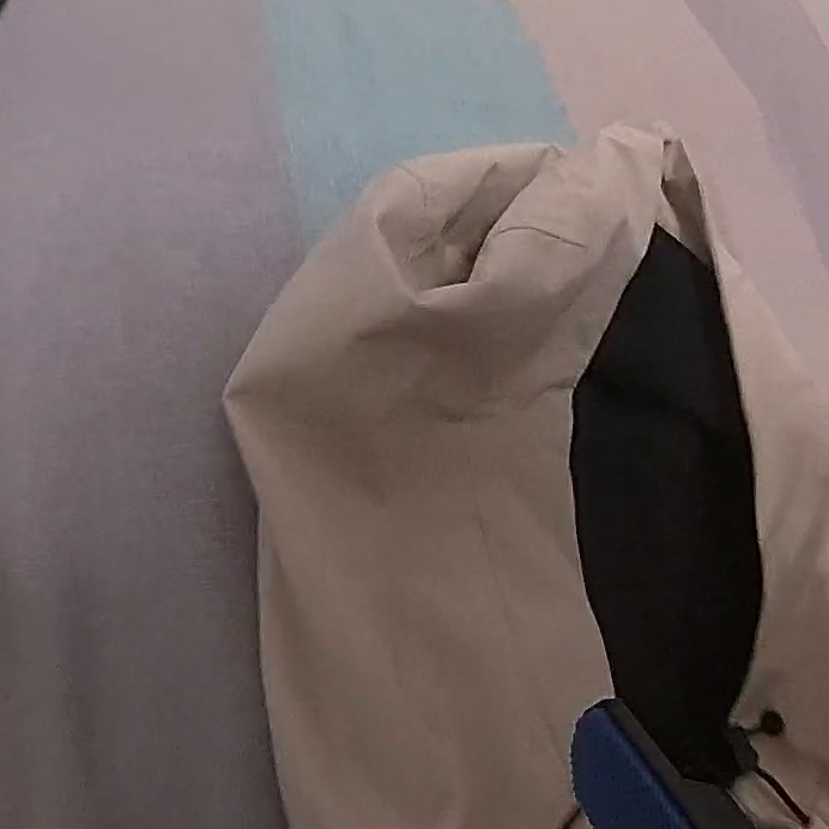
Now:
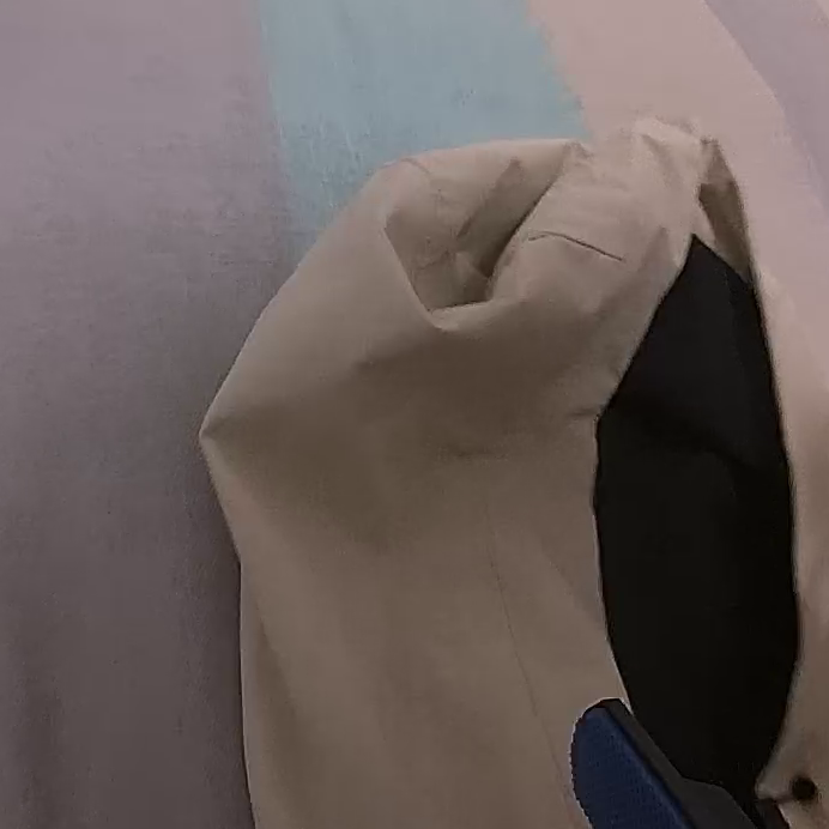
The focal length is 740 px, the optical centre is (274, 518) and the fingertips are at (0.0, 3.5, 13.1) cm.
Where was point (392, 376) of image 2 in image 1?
[384, 350]
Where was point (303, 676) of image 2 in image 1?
[313, 604]
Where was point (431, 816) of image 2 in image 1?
[423, 721]
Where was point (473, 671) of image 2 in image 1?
[460, 604]
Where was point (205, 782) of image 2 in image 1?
[228, 703]
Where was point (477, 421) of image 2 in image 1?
[460, 389]
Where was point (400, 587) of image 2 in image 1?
[396, 532]
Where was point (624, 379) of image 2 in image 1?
[596, 353]
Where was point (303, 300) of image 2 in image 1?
[309, 286]
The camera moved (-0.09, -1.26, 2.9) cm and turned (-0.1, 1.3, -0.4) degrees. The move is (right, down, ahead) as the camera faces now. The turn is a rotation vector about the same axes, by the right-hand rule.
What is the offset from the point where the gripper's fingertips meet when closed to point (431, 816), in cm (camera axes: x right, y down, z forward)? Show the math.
Match in image 1: (423, 721)
Lens distortion: too large to triangulate
Estimated depth ≈ 13.7 cm
Right of the camera ≈ 3.1 cm
Down from the camera ≈ 5.9 cm
From the fingertips = (right, down, depth) - fingertips = (3.1, 5.9, 13.7) - (0.0, 3.5, 13.1) = (3.1, 2.4, 0.6) cm
Between the fingers? no
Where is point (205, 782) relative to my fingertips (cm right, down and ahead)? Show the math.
Match in image 1: (228, 703)
Lens distortion: too large to triangulate
Estimated depth ≈ 16.5 cm
Right of the camera ≈ -1.6 cm
Down from the camera ≈ 6.2 cm
From the fingertips = (right, down, depth) - fingertips = (-1.6, 6.2, 16.5) - (0.0, 3.5, 13.1) = (-1.6, 2.7, 3.4) cm
Between the fingers? no
